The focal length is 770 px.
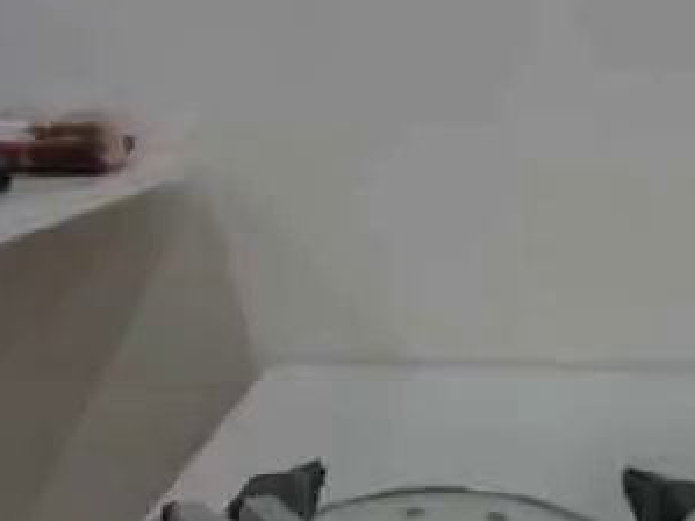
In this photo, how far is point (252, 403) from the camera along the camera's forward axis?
0.696 m

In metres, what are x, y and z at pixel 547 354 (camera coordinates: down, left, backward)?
(0.091, -0.194, -0.722)

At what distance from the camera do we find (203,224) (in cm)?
77.7

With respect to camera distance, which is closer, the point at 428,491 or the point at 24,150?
the point at 428,491

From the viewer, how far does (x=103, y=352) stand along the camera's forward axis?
2.747ft

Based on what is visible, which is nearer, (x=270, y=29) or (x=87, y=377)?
(x=270, y=29)

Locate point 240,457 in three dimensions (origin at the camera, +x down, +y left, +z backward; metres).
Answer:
(0.151, 0.080, -0.599)

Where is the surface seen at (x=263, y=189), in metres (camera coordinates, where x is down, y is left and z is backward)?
(-0.068, 0.077, -0.754)

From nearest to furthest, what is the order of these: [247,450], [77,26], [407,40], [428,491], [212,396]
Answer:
[428,491]
[247,450]
[407,40]
[77,26]
[212,396]

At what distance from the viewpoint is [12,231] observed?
0.508 meters

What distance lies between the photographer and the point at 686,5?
2.053ft

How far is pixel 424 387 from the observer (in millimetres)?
702

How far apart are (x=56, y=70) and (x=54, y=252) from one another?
0.180 metres

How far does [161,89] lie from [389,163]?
0.227m

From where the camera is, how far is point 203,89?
74.5cm

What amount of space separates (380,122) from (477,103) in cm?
9.1

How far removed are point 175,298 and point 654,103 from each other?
19.65 inches

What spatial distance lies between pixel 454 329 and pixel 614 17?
318mm

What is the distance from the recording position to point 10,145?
627mm

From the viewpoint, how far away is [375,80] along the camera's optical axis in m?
0.705

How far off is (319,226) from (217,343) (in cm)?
16.7

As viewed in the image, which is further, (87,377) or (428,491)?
(87,377)

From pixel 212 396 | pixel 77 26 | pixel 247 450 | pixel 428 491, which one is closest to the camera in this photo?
pixel 428 491
